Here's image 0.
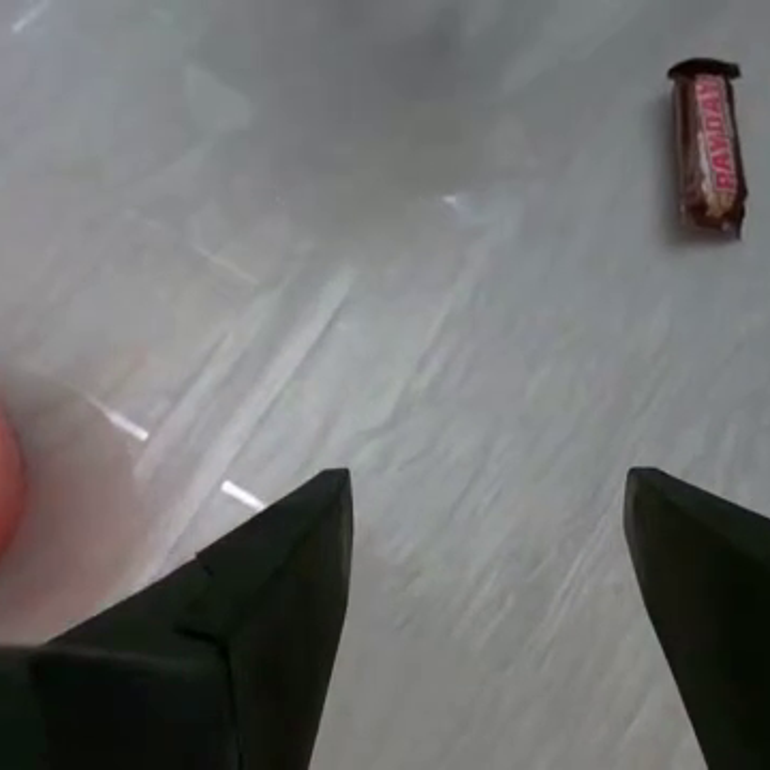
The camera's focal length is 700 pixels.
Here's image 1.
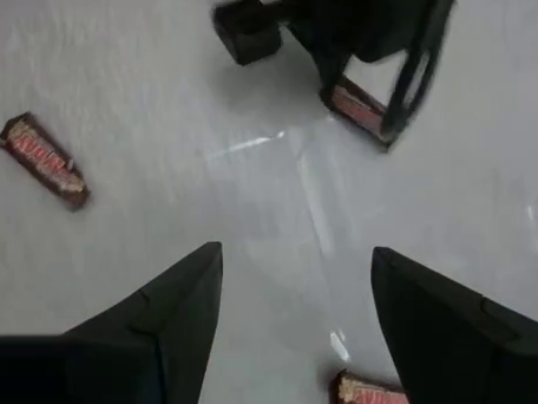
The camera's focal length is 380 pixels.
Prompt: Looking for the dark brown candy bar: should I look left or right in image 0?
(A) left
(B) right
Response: B

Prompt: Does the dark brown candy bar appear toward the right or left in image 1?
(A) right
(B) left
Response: B

